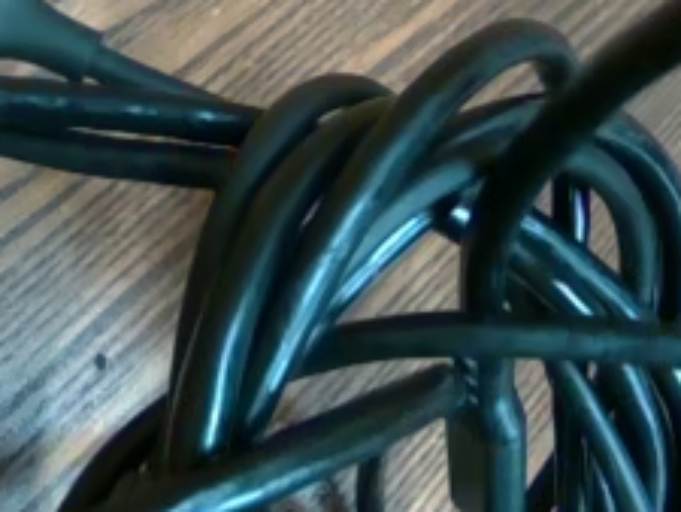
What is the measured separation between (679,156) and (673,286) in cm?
12.8

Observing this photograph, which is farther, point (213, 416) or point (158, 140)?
point (158, 140)

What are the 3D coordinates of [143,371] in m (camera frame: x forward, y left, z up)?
(0.149, 0.030, -0.017)

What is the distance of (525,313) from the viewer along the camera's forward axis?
0.116 m

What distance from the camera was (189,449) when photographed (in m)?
0.082

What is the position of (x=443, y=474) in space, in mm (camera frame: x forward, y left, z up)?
(194, -19, -41)

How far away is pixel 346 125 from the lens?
94mm

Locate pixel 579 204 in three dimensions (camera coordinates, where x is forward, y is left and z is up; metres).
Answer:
(0.118, -0.027, 0.006)

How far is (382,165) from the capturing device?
90 millimetres

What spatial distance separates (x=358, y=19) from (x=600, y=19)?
0.235 ft

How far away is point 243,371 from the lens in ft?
0.281

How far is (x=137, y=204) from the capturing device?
0.145 meters

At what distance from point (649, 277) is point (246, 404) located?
0.060m

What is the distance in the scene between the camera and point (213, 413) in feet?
0.273

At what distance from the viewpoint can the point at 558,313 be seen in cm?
11.6

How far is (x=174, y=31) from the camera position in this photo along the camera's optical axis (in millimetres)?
147

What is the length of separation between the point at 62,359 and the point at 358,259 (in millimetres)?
65
